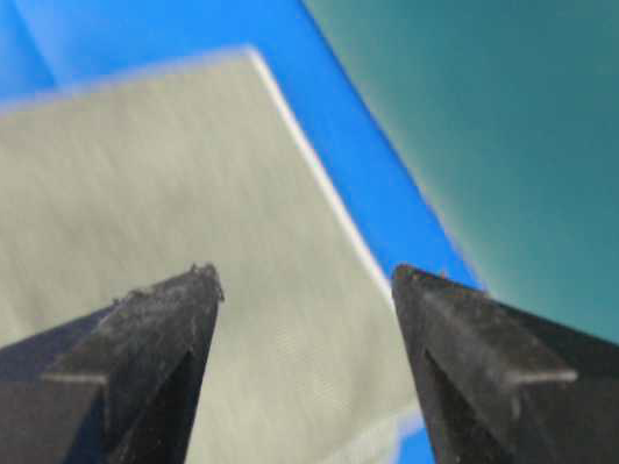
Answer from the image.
Can you measure the point at (x=303, y=375) to the point at (x=207, y=162), in cm? Leave out the unit.
Answer: 11.5
Tell me how far into the scene the point at (x=313, y=328) sits, measured from the camera. Report lengths in cm. Leave out the unit.
Answer: 34.8
Depth reading at the point at (x=214, y=177), in cm? Leave out the unit.
Answer: 37.1
distance from camera to the point at (x=265, y=371), in cm? Leave out the unit.
Answer: 33.3
depth of the point at (x=291, y=90)
Report lengths in cm. Leave out the unit.
Answer: 41.1
How far would I have to move to get from the point at (x=187, y=172) to the point at (x=291, y=90) in a straight line, in cm? Leave out the unit.
Answer: 8.0
